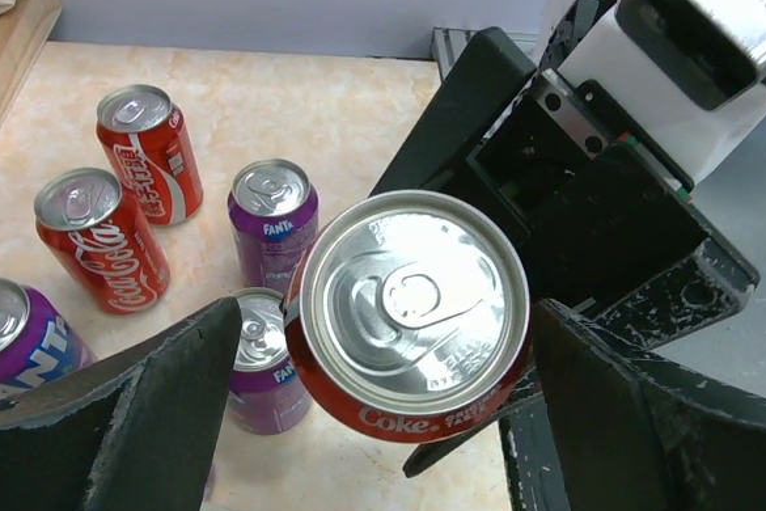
Question: How far does the red can at (x=142, y=129) sit from the gripper fingertips?
Answer: around 308 mm

Question: left or right of the gripper, the purple can at (x=16, y=343)?
Answer: left

Question: What's the remaining forward stroke to the purple can at (x=16, y=343)?
Answer: around 55 mm

